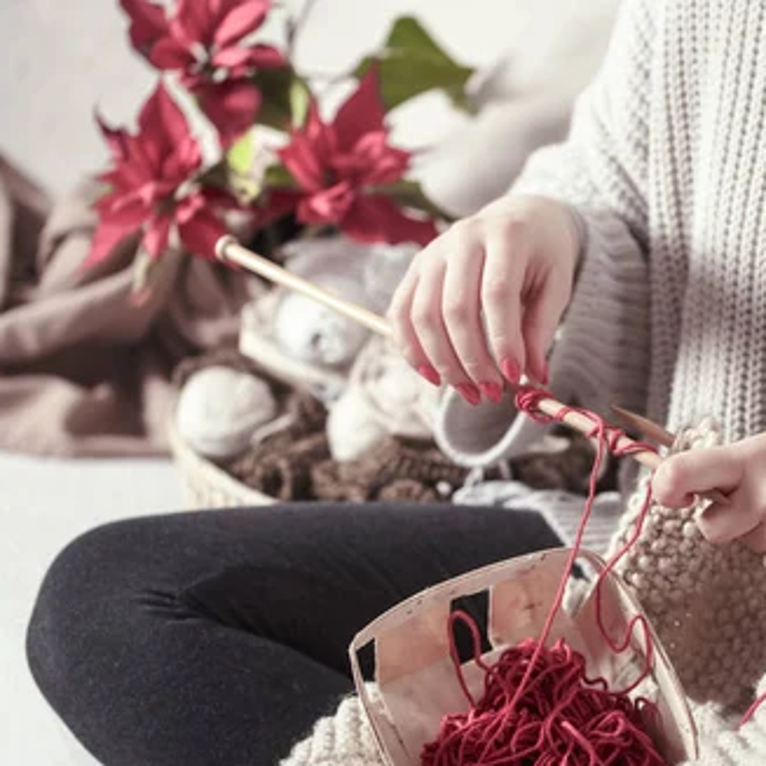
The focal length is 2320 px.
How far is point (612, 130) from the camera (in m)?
1.308
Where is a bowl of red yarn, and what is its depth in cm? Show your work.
Pixel: (523, 715)
Edge pixels: (366, 713), (692, 715)
Span in pixels = sqrt((692 - 366)^2 + (715 - 713)^2) = 326 px
Actual span ≈ 15.5 cm
Depth = focal length * actual span / span in pixels = 2320 * 15.5 / 326 = 110.3 cm
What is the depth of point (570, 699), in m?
1.104
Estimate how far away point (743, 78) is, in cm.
124.3
